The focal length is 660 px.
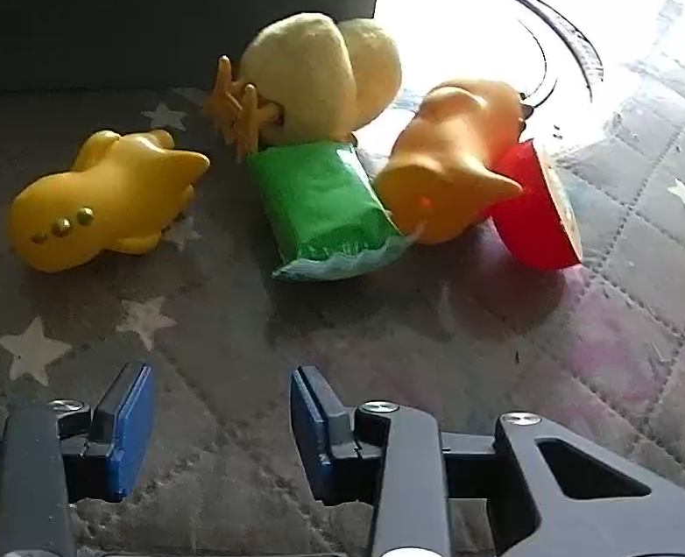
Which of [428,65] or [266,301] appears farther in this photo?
[428,65]

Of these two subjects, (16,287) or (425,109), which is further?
(425,109)

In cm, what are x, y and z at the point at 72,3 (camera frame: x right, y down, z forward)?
(-11.6, -12.1, 25.1)

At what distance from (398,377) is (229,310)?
0.203 ft

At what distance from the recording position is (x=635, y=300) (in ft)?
0.851

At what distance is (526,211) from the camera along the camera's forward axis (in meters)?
0.233

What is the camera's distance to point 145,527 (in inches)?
6.55

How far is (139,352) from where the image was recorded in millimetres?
204

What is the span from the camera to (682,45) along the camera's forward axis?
48.1 cm

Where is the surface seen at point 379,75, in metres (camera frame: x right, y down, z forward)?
(0.017, -0.085, 0.269)

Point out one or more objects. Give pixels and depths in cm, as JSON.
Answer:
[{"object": "grey box", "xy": [94, 17], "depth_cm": 26.0}]

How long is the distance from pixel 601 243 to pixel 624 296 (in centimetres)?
3.1

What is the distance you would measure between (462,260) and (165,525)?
151mm

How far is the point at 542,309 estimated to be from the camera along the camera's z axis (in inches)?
9.73

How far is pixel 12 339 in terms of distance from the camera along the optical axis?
19.6 centimetres

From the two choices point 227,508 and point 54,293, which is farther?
point 54,293

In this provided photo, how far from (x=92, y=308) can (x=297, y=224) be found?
0.249 ft

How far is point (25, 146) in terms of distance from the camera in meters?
0.259
